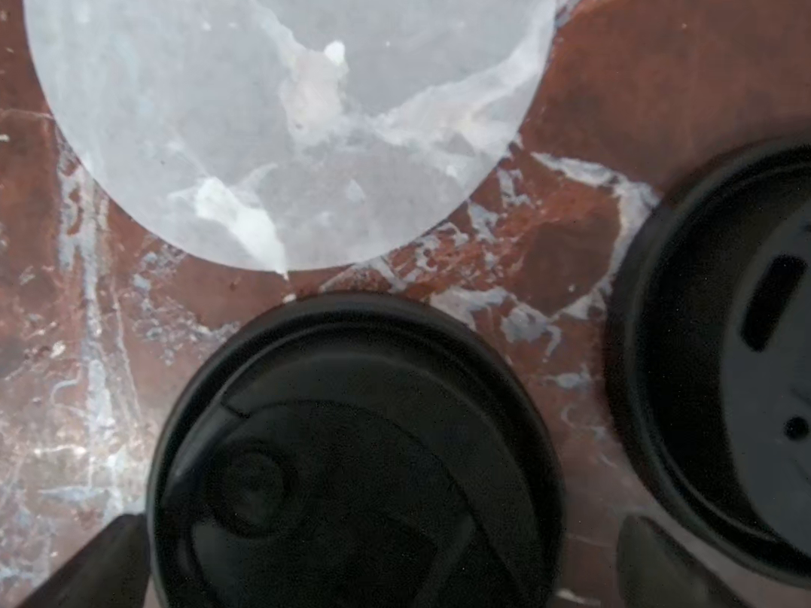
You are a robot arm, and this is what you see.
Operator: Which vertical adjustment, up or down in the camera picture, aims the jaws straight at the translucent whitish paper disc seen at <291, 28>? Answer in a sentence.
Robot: The gripper should go up.
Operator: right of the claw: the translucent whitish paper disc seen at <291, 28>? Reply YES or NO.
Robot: NO
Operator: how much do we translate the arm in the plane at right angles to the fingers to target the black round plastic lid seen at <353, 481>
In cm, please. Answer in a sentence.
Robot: 0.6 cm to the left and 0.5 cm up should do it.
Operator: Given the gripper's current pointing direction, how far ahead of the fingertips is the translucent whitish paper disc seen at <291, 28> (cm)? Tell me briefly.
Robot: 6.2 cm from the fingertips.
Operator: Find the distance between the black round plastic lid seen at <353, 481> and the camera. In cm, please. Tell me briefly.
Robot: Around 10.0 cm.
